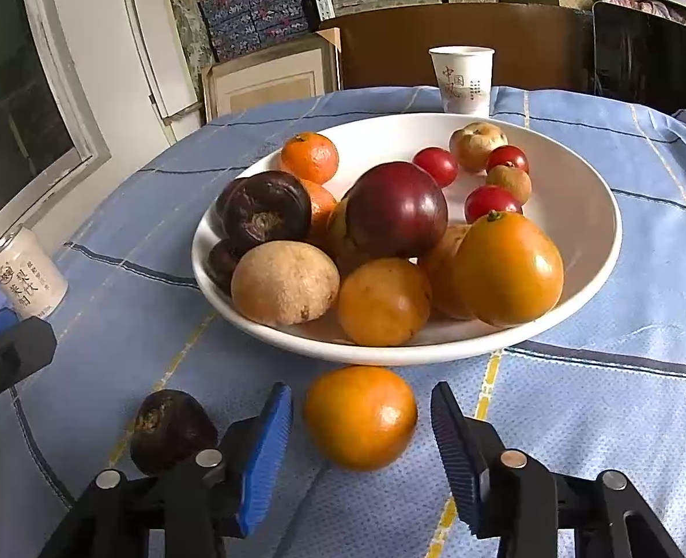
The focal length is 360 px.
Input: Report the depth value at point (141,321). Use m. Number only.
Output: 0.218
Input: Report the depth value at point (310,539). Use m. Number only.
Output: 0.103
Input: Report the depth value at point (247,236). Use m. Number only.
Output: 0.160
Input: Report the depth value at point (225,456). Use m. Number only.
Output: 0.075
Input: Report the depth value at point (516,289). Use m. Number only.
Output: 0.097
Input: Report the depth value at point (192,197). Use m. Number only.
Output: 0.351
